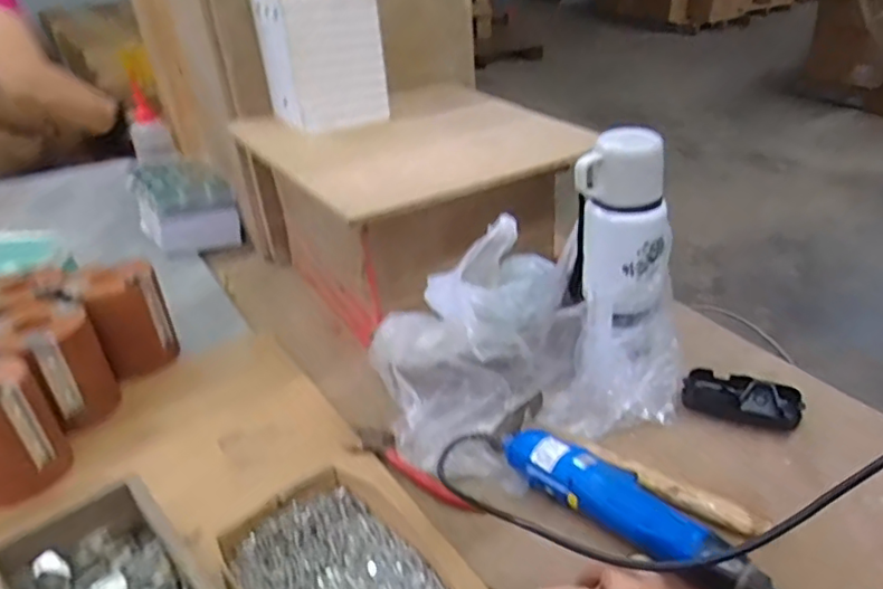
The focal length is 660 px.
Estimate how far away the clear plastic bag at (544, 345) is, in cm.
62.1
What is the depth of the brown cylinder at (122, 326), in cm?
67.6
